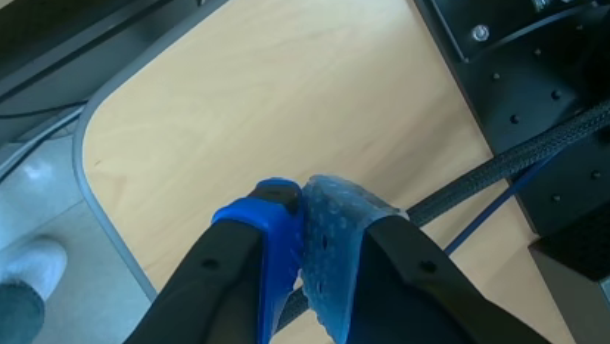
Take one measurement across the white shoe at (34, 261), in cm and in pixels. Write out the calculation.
Physical size ≈ 9.6 cm
Endpoints: (17, 253), (61, 276)
Size in the image = √((61 - 17)² + (276 - 253)²) = 50 px
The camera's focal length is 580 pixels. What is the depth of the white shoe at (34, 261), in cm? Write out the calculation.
Depth = focal length · physical size / size in the image = 580 · 9.6 / 50 = 111.4 cm
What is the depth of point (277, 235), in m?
0.11
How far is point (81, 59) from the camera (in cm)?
63.5
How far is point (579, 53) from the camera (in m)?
0.35
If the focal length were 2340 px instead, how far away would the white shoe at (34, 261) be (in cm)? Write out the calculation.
Depth = focal length · physical size / size in the image = 2340 · 9.6 / 50 = 449.3 cm
